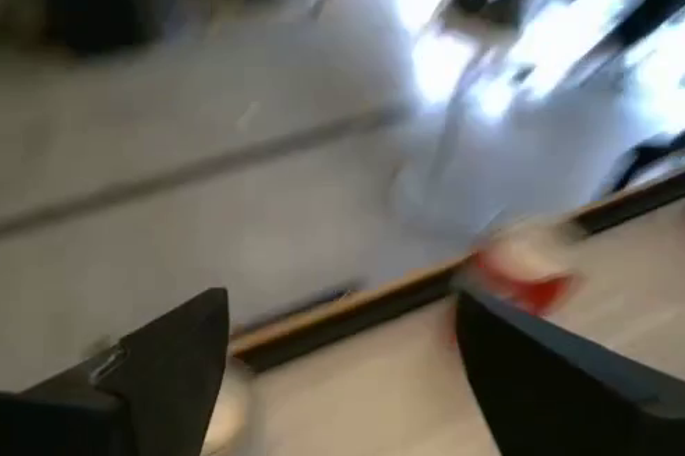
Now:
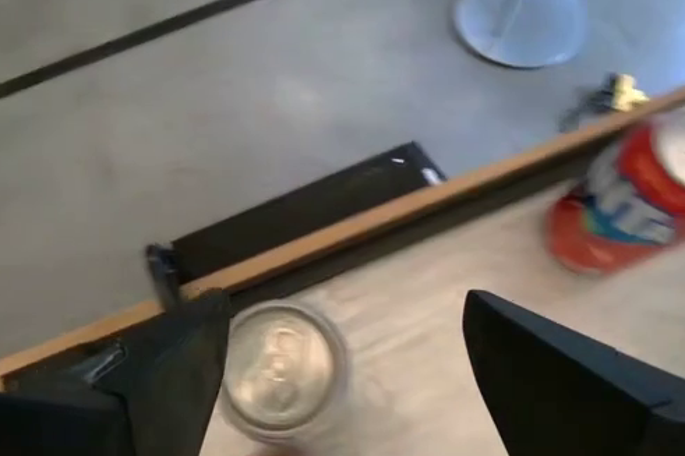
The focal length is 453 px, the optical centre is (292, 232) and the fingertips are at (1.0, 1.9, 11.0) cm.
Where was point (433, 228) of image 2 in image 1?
[363, 322]
